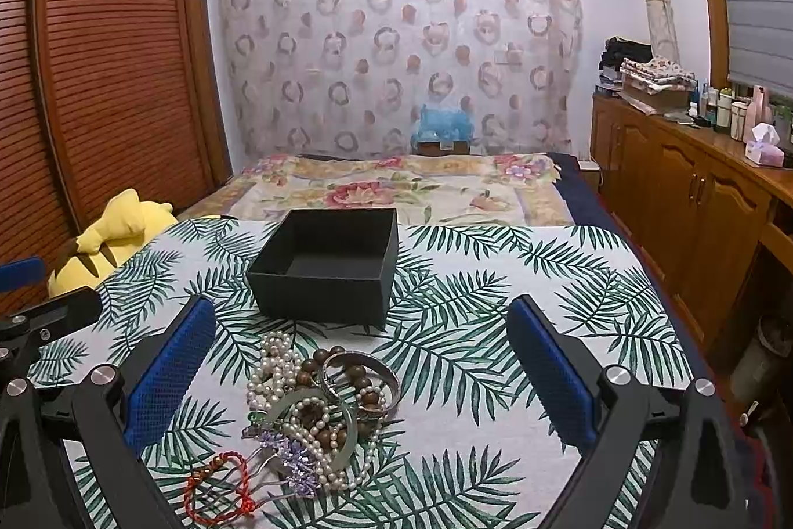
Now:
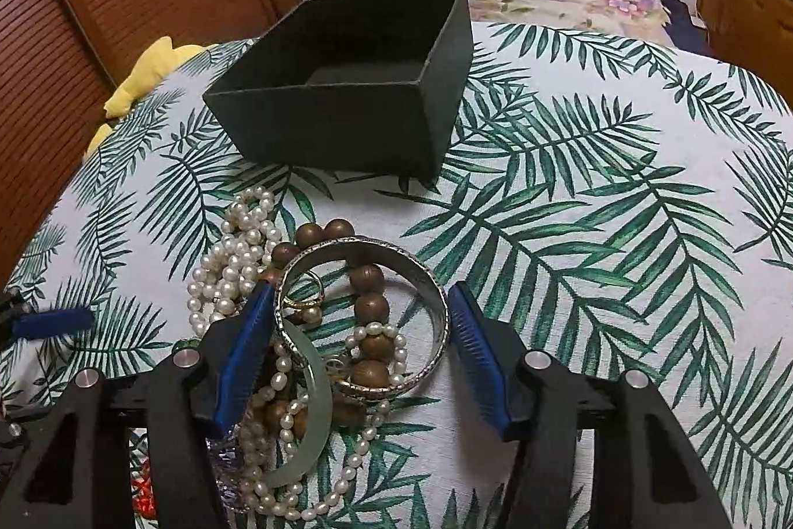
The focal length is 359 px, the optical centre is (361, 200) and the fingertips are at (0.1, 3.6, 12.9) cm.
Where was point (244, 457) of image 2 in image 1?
[315, 457]
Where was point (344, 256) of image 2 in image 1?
[342, 364]
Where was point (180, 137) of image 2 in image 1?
[193, 292]
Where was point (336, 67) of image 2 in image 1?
[311, 255]
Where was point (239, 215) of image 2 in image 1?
[270, 347]
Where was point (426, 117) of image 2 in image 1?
[382, 296]
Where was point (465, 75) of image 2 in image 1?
[395, 266]
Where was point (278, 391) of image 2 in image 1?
[326, 422]
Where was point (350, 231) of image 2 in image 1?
[346, 351]
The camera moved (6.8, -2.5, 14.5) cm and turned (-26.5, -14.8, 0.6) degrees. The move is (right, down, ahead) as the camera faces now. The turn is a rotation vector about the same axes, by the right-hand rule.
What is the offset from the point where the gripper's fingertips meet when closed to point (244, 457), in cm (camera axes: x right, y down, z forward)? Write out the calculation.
Match in image 1: (315, 457)
Lens distortion: too large to triangulate
Estimated depth ≈ 9.6 cm
Right of the camera ≈ -4.1 cm
Down from the camera ≈ 8.9 cm
Offset = (right, down, depth) − fingertips = (-4.1, 8.9, 9.6) − (0.1, 3.6, 12.9) = (-4.2, 5.3, -3.3) cm
Would the fingertips close on that exact spot? no
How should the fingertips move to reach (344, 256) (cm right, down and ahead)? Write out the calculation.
Match in image 1: (342, 364)
Lens distortion: small
Without the rotation = (342, 364) rotated by (26.5, 14.8, -0.6) degrees = (436, 188)
Parallax in x = 436 − 344 = 92 px
Pixels from centre = 436 − 361 = 75 px
Depth = (focal length × move right − pixels from centre × move ahead) ÷ parallax = (359 × 6.8 − 75 × 14.5) ÷ 92 = (2441.2 − 1087.5) ÷ 92 = 1353.7 ÷ 92 = 14.7 cm
Right of the camera = (x − centre x) × depth ÷ focal length = (344 − 361) × 14.7 ÷ 359 = -0.7 cm
Down from the camera = (y − centre y) × depth ÷ focal length = (256 − 200) × 14.7 ÷ 359 = 2.3 cm
Offset = (right, down, depth) − fingertips = (-0.7, 2.3, 14.7) − (0.1, 3.6, 12.9) = (-0.8, -1.3, 1.8) cm
Would the fingertips close on that exact spot? no
